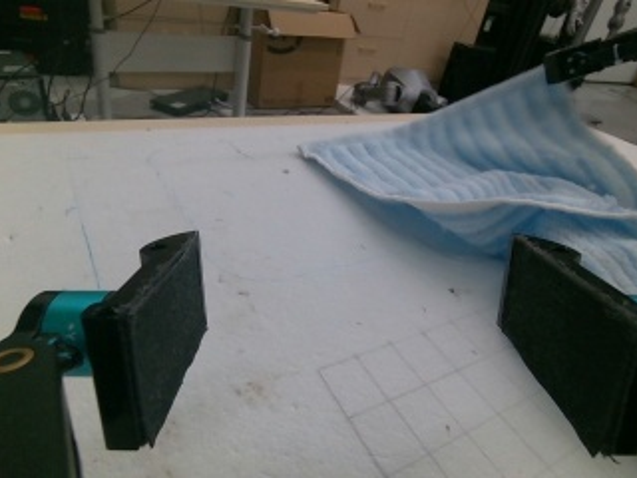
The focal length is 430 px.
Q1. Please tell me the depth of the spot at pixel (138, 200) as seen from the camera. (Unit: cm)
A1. 26.3 centimeters

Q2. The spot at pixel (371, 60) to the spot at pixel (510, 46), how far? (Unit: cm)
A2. 89.6 centimeters

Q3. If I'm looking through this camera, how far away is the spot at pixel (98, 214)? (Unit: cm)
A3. 24.4 centimeters

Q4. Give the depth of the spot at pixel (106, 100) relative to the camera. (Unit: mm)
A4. 1655 millimeters

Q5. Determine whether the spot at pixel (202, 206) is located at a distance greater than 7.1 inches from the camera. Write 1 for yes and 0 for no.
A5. 1

